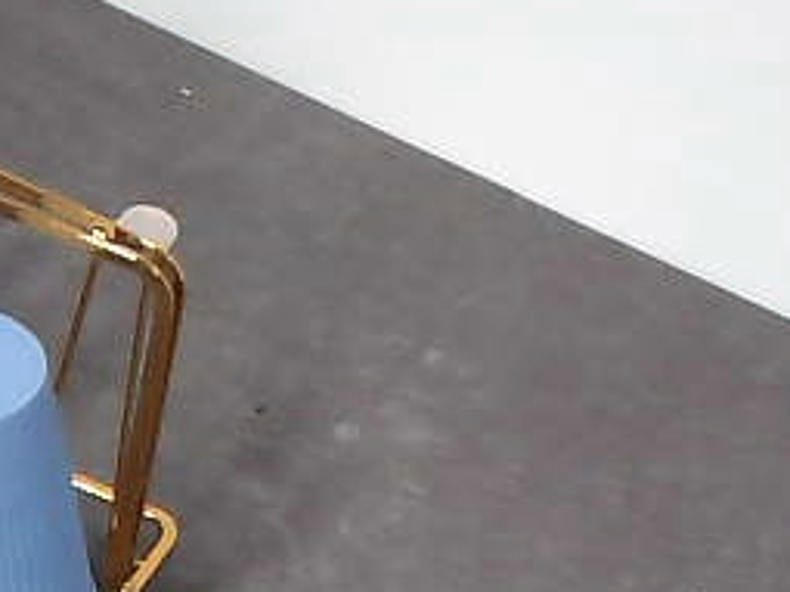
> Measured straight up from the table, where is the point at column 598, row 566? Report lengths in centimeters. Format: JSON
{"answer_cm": 0.0}
